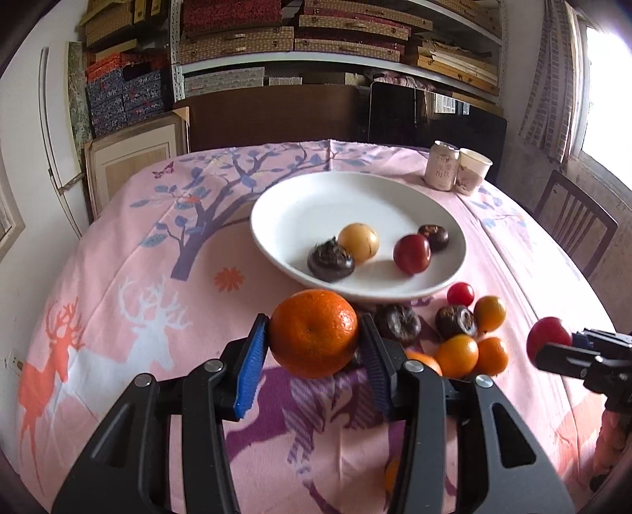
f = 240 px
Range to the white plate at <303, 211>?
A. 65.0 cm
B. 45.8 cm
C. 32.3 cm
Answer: C
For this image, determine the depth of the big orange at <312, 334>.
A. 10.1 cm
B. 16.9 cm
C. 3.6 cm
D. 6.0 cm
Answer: A
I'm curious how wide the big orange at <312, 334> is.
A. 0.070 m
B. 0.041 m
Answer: B
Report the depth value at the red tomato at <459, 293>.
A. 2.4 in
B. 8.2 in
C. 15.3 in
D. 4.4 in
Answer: B
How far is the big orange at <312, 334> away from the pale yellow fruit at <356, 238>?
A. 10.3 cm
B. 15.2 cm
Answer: B
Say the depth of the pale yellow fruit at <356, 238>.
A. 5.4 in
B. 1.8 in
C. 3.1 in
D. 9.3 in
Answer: D
